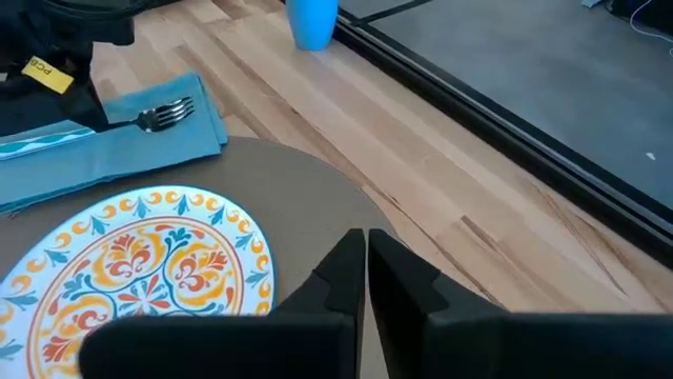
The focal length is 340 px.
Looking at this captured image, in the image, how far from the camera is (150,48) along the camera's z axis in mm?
487

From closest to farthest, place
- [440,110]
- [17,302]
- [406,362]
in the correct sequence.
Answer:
[406,362] → [17,302] → [440,110]

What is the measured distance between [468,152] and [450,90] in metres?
0.086

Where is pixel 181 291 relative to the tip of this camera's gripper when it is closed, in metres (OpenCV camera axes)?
(-0.131, 0.060, 0.153)

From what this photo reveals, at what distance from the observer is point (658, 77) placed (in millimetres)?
1992

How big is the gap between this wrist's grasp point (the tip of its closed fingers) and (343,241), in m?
0.020

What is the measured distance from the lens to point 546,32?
2.283m

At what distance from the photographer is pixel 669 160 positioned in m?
1.559

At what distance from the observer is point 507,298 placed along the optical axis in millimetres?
277

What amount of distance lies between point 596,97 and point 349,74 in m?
2.013

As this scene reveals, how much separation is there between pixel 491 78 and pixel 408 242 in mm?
1930

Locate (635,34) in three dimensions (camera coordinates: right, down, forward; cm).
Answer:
(205.8, -106.9, 230.9)

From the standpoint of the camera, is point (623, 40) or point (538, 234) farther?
point (623, 40)

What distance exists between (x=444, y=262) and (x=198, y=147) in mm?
270

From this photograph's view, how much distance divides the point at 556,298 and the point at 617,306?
0.160ft

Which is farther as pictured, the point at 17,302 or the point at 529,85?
the point at 529,85

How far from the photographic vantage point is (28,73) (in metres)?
0.242

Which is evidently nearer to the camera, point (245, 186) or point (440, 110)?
point (245, 186)

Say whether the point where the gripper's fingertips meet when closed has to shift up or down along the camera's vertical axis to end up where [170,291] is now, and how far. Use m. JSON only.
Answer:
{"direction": "down", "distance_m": 0.060}

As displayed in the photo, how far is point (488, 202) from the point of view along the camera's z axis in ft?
1.101

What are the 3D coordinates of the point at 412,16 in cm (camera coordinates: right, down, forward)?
(53.0, -120.4, 233.5)

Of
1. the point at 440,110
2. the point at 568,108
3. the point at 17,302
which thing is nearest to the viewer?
the point at 17,302

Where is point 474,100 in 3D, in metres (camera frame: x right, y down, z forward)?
(0.165, -0.106, 0.402)

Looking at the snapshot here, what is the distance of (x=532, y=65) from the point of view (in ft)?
6.592

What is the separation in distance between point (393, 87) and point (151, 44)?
361 millimetres

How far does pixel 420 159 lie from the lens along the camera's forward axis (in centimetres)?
36.8

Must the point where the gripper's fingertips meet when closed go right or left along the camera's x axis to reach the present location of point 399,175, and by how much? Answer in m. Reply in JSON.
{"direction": "right", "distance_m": 0.055}
